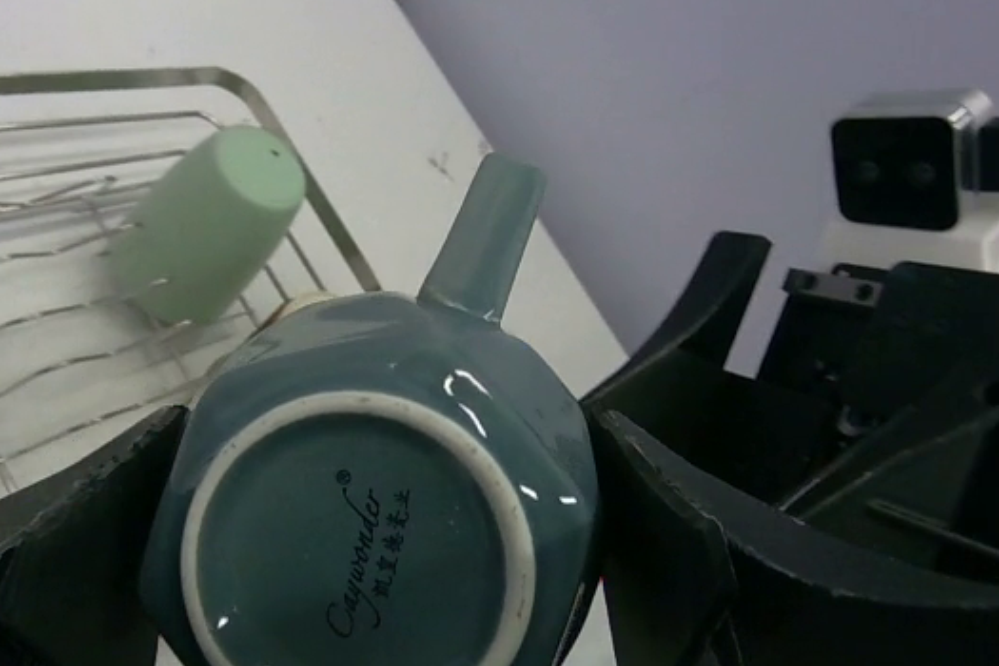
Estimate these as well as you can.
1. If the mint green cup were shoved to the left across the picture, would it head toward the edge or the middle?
The edge
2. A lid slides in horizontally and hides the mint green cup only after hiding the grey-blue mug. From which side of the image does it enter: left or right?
Right
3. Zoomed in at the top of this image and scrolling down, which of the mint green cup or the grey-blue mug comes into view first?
The mint green cup
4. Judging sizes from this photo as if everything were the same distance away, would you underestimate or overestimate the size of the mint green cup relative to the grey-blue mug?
Underestimate
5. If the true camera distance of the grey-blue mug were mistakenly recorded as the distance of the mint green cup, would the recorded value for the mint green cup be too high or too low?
Too low
